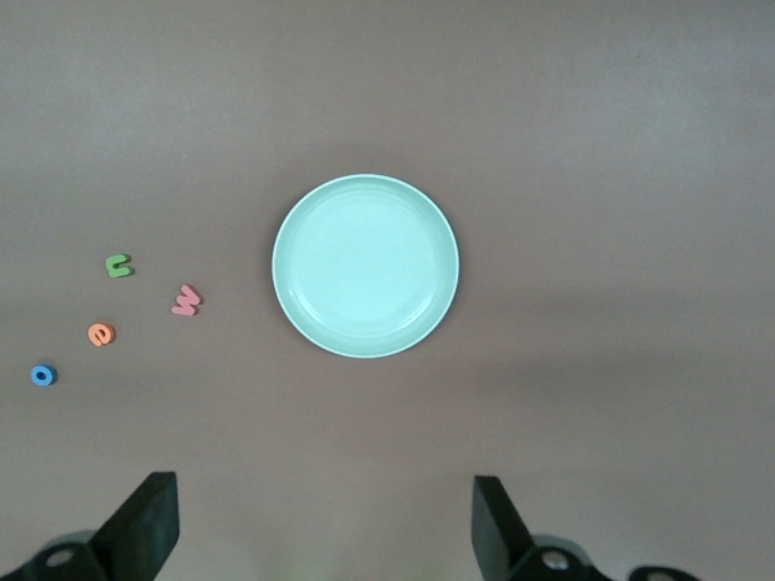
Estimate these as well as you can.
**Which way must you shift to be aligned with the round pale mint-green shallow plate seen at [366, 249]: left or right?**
Right, no doubt.

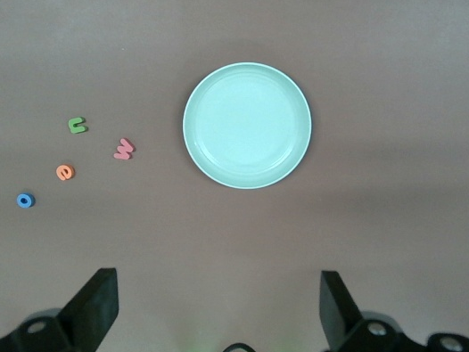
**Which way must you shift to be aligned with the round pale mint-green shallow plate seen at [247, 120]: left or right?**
Right, no doubt.

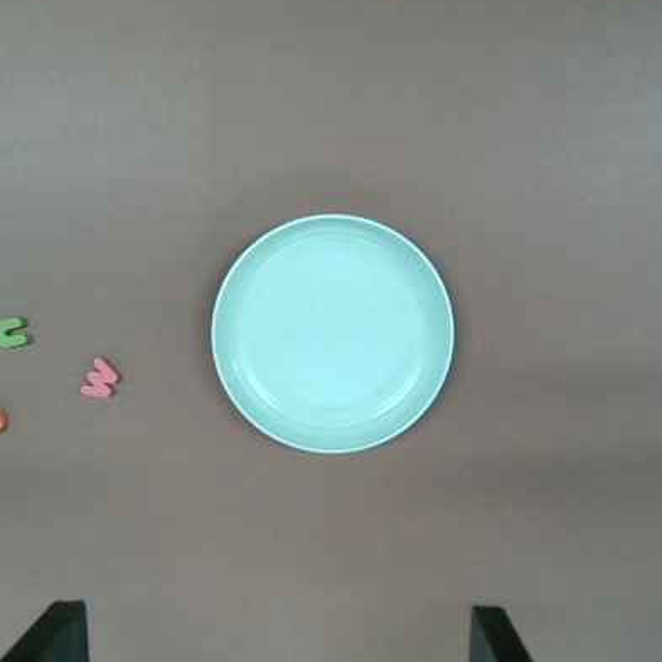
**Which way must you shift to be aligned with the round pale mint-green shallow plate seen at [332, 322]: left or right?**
Right, no doubt.

